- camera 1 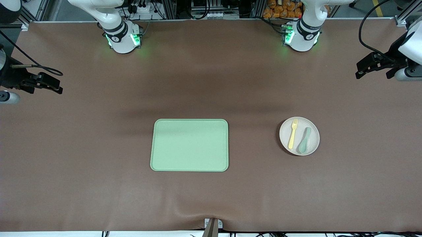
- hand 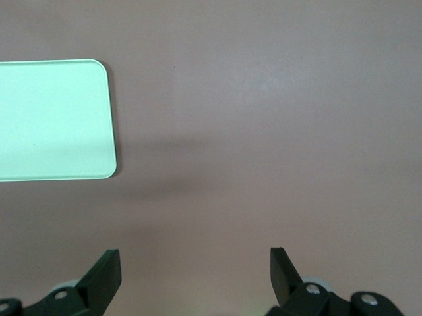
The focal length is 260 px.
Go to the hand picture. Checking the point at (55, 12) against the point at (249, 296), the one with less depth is the point at (55, 12).
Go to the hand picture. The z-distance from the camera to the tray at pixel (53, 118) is 0.572 metres.
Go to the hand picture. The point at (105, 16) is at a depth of 0.530 metres.
